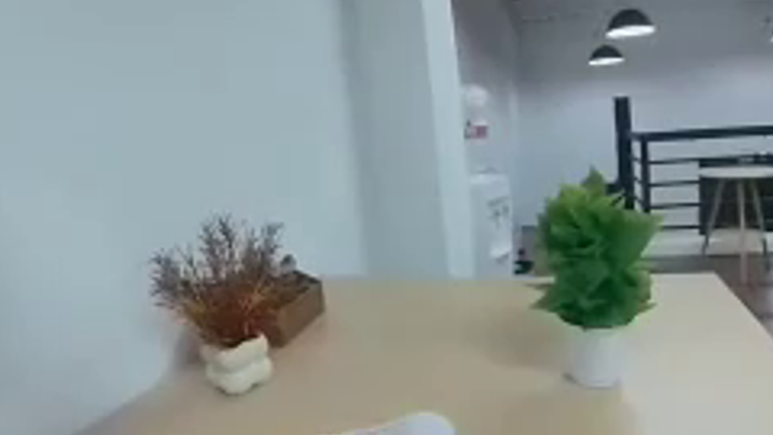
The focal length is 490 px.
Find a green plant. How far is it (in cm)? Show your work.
Pixel: (591, 240)
Edges: (539, 249), (642, 249)
Apparent span = 642 - 539 = 103 px
Real span ≈ 13.1 cm
Distance = focal length × real span / apparent span = 490 × 13.1 / 103 = 62.3 cm
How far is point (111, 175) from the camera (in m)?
0.720
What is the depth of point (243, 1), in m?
1.088
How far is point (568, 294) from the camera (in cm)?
63.1
